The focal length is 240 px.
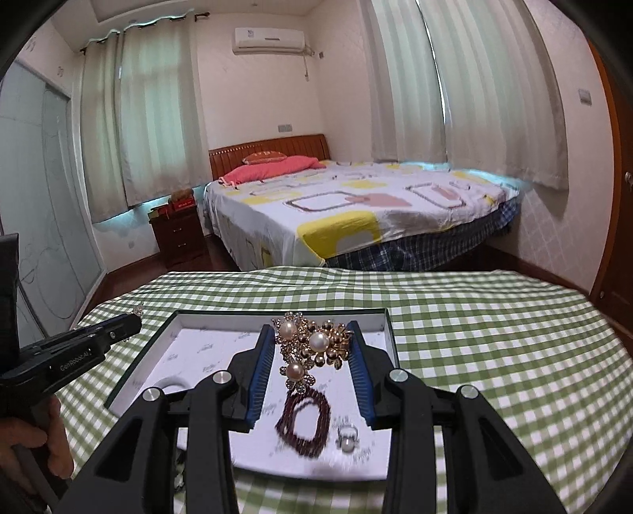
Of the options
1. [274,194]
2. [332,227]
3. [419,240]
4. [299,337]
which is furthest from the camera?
[274,194]

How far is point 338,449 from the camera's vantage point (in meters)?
0.18

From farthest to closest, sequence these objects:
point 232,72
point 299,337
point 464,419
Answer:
point 232,72 > point 299,337 > point 464,419

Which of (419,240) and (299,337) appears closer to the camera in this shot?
(299,337)

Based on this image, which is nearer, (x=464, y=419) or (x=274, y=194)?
(x=464, y=419)

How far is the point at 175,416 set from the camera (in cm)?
6.3

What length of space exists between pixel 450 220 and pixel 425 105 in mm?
1181

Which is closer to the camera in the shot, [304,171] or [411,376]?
[411,376]

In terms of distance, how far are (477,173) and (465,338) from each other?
1501mm

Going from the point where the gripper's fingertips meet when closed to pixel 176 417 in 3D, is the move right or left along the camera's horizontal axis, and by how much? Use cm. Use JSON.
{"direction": "left", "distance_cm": 4.6}

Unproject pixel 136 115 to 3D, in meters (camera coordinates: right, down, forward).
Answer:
(-1.623, -1.483, 1.496)

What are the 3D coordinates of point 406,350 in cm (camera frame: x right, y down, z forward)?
(12.2, 9.8, 27.3)

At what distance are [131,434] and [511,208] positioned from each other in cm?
154.0

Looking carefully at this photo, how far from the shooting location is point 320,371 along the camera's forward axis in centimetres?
26.7

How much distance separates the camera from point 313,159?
213.5 centimetres

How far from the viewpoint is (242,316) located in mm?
337

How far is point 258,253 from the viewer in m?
0.80

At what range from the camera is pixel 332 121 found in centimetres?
237.8

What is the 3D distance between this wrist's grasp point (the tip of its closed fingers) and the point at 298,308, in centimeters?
25.3

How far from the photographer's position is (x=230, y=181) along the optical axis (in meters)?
1.95

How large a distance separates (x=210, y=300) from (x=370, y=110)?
7.024ft

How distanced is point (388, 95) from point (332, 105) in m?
0.96

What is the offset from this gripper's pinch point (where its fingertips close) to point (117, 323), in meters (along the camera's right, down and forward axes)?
(-0.159, 0.007, 0.023)

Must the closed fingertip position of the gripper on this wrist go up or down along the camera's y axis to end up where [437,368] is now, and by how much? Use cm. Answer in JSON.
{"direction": "down", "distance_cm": 7.6}

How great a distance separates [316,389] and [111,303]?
58.1 cm

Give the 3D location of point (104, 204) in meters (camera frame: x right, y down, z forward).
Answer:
(-1.967, -0.653, 1.655)

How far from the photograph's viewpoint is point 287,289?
422 mm
